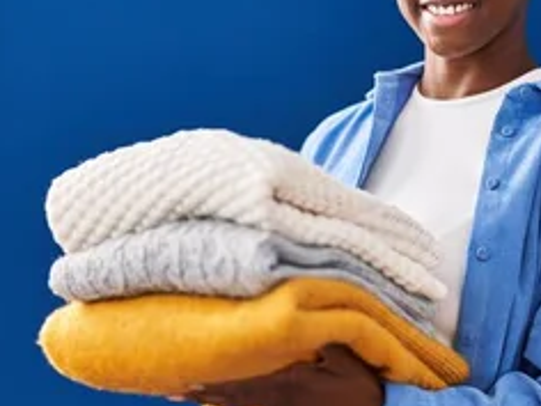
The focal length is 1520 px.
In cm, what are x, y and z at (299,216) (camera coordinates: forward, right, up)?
(105, 2, -1)

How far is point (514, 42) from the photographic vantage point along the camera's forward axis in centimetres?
127

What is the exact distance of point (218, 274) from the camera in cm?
101

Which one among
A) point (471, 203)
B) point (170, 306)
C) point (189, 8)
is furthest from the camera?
point (189, 8)

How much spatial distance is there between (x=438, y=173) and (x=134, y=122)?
4.48 feet

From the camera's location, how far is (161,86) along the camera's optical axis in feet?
8.56

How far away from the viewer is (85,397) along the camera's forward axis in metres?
2.51

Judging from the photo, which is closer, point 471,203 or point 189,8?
point 471,203

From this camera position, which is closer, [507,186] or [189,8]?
[507,186]

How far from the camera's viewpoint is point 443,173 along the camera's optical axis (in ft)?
4.12

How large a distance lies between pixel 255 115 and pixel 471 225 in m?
1.61

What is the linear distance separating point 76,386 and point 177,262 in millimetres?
1523

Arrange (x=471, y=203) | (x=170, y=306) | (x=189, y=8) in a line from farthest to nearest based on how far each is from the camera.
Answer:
(x=189, y=8) > (x=471, y=203) > (x=170, y=306)

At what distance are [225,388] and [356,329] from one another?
3.9 inches

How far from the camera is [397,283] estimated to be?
112cm

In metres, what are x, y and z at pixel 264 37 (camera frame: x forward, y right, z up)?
(2.81, -0.01, 0.30)

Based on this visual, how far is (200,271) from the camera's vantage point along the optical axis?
1.01 metres

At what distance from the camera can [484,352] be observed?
1.16 metres

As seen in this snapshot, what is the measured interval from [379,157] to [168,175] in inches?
12.0

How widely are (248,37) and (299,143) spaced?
23cm

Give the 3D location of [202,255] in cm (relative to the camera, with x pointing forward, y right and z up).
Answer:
(101, -4, -4)

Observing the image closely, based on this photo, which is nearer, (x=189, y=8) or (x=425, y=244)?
(x=425, y=244)

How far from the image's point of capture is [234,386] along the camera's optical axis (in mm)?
1042
